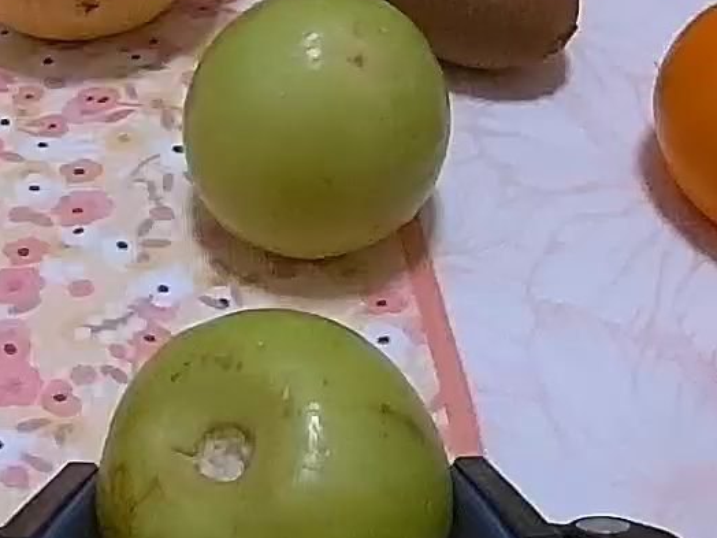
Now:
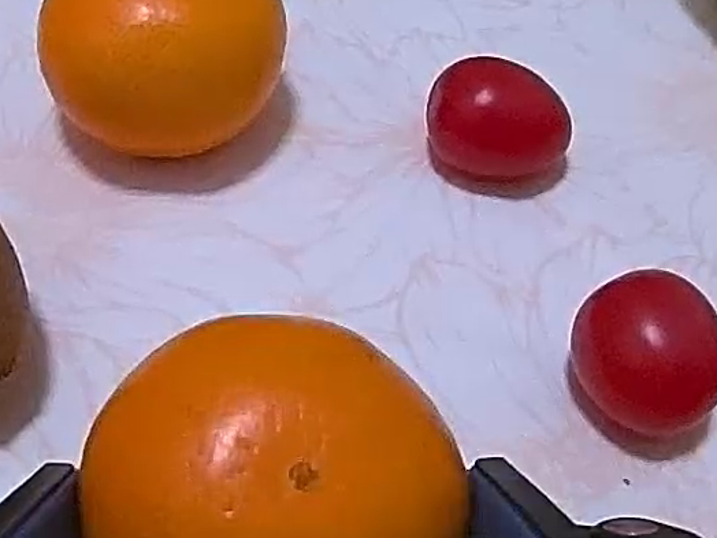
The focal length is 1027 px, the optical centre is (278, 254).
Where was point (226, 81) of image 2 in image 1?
out of view
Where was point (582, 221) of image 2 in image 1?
out of view
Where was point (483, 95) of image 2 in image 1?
out of view
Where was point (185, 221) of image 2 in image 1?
out of view
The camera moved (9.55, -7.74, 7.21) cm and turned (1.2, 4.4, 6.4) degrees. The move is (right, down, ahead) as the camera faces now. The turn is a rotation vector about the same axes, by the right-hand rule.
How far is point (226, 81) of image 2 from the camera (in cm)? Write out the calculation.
Match in image 1: out of view, so can't triangulate
Depth by eye ≈ 22.2 cm
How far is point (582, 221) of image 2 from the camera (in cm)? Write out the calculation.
Match in image 1: out of view, so can't triangulate
Depth by eye ≈ 23.5 cm
